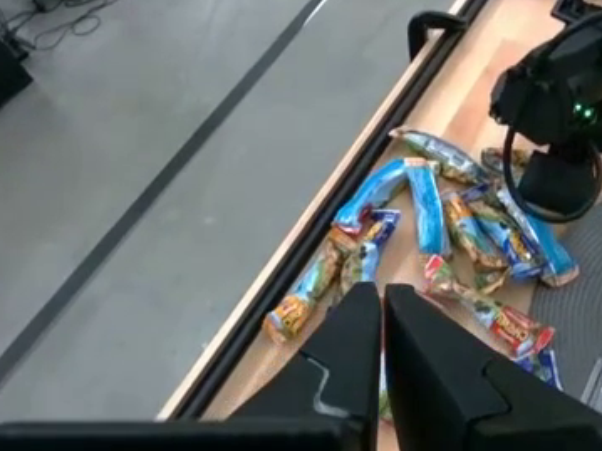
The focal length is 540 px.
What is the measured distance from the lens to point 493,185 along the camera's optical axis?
584 millimetres

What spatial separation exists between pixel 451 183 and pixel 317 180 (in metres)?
1.162

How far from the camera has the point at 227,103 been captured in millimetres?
2097

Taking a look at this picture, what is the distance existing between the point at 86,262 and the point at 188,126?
0.622m

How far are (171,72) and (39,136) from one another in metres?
0.611

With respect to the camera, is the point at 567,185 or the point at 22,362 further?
the point at 22,362

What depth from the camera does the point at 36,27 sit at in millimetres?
2787

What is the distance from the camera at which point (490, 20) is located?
736 mm

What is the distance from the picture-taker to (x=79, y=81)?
8.051 ft

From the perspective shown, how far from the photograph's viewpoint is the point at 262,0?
240.9cm

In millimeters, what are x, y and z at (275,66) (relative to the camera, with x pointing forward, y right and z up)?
(2137, -96, 629)

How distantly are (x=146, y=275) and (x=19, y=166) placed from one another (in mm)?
906

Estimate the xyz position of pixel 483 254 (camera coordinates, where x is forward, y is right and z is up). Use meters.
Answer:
(0.526, 0.180, -0.028)

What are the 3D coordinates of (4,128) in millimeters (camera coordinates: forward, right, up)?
(2406, -1284, 424)

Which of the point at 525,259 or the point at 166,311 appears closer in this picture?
the point at 525,259

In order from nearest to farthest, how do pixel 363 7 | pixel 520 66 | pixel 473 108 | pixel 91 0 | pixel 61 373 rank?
pixel 520 66
pixel 473 108
pixel 61 373
pixel 363 7
pixel 91 0

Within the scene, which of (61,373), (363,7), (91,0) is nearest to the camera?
(61,373)

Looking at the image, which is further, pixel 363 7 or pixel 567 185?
pixel 363 7

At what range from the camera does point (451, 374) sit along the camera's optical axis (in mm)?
68

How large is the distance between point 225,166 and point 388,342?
1859 millimetres

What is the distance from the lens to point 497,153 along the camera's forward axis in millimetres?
606

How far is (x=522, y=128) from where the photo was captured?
42.2cm

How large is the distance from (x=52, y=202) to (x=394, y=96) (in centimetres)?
172.8
